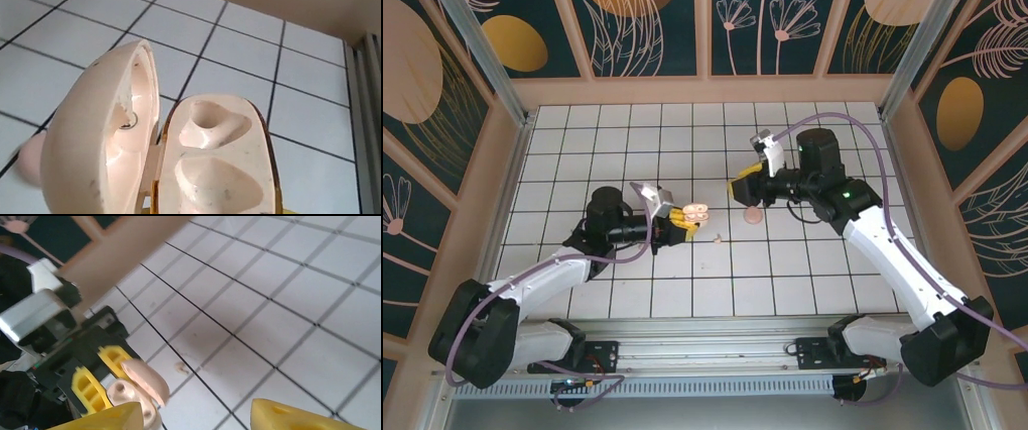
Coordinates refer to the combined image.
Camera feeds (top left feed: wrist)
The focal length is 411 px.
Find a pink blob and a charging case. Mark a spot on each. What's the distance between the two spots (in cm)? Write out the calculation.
Pink blob: at (30, 159), depth ≈ 32.9 cm
Charging case: at (210, 193), depth ≈ 7.8 cm
Gap in the image plane ≈ 14.5 cm
Depth gap = 32.9 - 7.8 = 25.1 cm
Straight-line distance = √(gap in the image plane² + depth gap²) = √(14.5² + 25.1²) = 29.0 cm
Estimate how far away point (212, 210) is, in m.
0.074
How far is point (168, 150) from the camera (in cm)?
8.2
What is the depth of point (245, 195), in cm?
7.5
